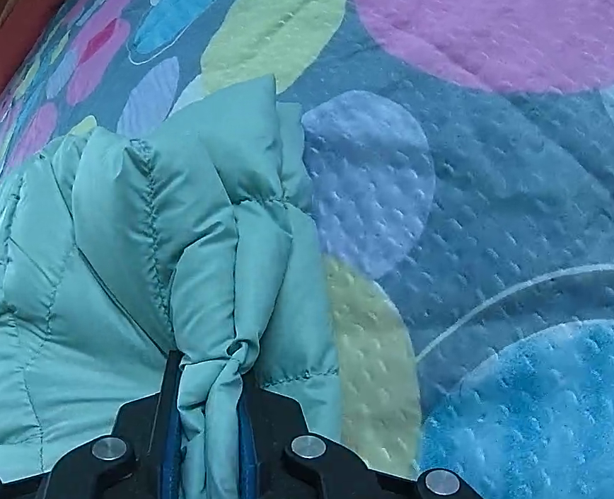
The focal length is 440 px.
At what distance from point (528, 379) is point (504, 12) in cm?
11.1

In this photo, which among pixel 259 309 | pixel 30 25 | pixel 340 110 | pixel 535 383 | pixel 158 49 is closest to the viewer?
pixel 535 383

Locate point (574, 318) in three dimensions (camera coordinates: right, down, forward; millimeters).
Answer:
(62, 15, 85)

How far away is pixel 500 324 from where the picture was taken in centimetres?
9.5

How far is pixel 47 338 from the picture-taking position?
12.4 centimetres

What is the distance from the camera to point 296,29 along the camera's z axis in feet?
0.59

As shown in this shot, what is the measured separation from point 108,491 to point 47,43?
0.94m

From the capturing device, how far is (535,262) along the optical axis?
9.4 centimetres

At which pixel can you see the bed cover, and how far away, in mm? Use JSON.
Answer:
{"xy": [526, 136], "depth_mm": 105}

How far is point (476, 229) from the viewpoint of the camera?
106 mm

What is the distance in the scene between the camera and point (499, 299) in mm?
97

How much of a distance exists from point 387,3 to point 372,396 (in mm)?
142

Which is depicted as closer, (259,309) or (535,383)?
(535,383)

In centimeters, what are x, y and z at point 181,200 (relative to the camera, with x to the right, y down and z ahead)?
(-3.6, -1.4, 12.2)

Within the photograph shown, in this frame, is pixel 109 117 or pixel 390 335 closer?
pixel 390 335

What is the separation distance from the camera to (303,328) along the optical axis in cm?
11.5

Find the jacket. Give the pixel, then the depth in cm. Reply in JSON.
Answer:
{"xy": [135, 241], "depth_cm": 12.0}

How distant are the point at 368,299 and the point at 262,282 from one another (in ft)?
0.10

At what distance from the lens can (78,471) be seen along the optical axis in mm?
61
